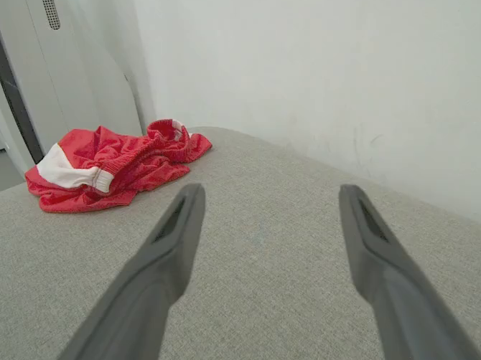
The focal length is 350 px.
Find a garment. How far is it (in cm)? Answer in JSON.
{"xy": [101, 166], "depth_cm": 37.0}
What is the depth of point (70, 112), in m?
0.957
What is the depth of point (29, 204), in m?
0.416
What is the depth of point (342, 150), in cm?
63.9
